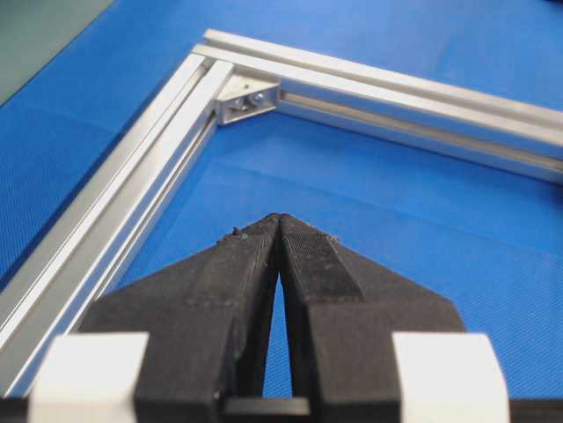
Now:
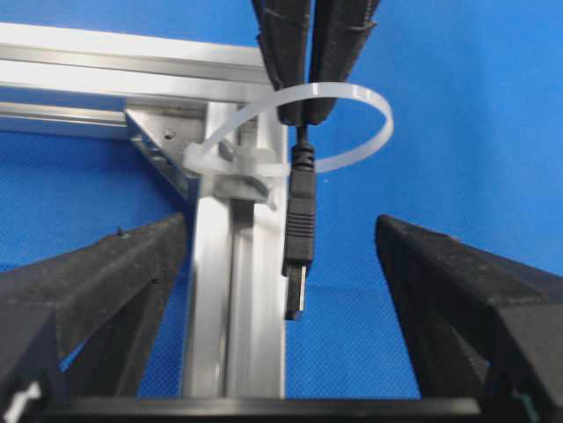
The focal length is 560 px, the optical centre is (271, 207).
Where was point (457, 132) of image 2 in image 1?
out of view
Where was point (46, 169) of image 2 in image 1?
[512, 191]
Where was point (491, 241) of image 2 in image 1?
out of view
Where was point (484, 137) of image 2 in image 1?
out of view
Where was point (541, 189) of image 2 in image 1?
out of view
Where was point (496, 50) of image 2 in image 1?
out of view
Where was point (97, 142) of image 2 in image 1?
[542, 182]
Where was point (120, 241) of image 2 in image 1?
on the gripper
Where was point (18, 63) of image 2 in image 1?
[516, 121]
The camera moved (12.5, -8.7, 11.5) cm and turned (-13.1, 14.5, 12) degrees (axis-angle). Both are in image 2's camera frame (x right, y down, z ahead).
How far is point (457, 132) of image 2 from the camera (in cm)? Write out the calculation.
Same point in image 1: out of view, so can't triangulate
Estimated depth ≈ 24.3 cm
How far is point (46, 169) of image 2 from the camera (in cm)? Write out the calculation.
Same point in image 1: (512, 191)
Lens distortion: small
Without the rotation = (512, 191) rotated by (13.1, -14.5, -12) degrees = (343, 31)
Shift in x = 343 - 46 = 297 px
Pixels from centre = 343 - 271 = 72 px
Depth = (focal length · move right - pixels from centre · move ahead) / shift = (560 · 12.5 - 72 · 11.5) / 297 = (7000 - 828) / 297 = 6172 / 297 = 20.8 cm
